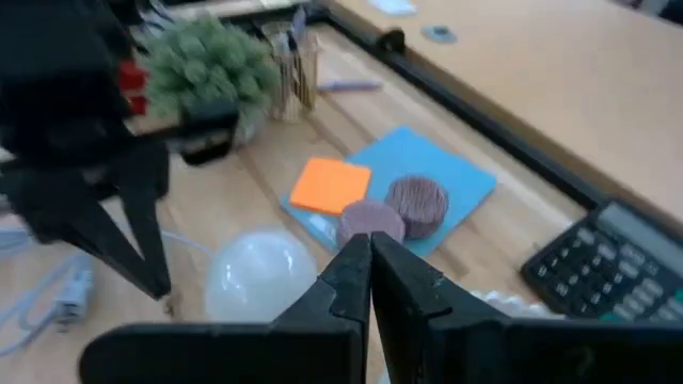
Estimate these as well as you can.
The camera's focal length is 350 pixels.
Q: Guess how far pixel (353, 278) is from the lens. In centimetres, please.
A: 7 centimeters
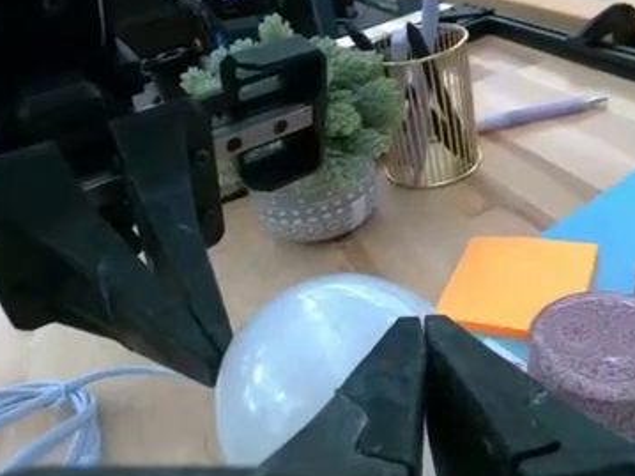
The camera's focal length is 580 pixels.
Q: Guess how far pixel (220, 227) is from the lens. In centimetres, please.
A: 21 centimeters
